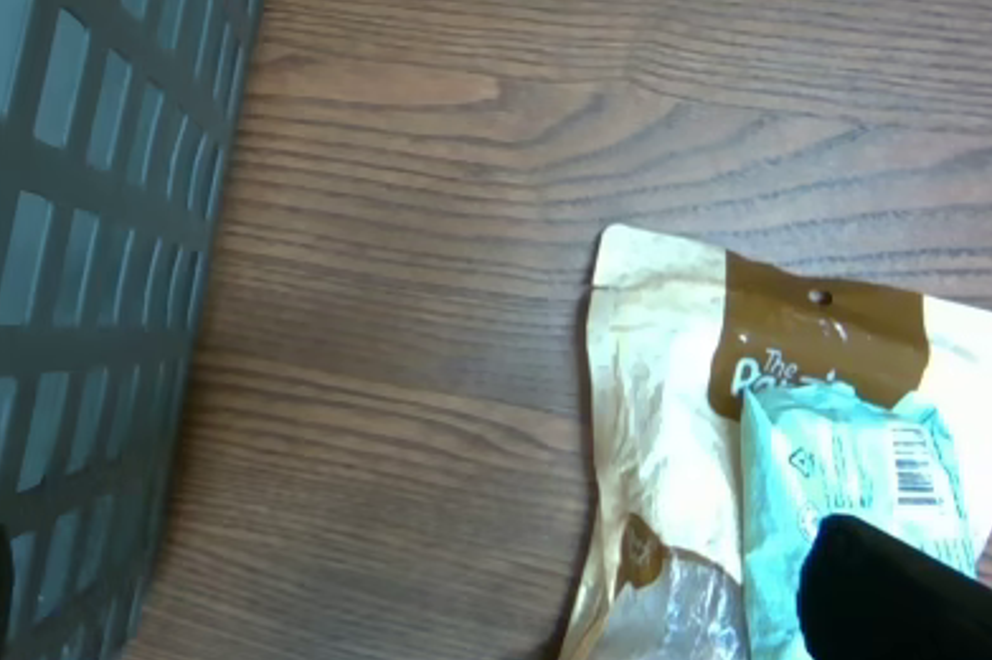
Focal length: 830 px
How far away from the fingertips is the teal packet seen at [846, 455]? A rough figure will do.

~8 inches

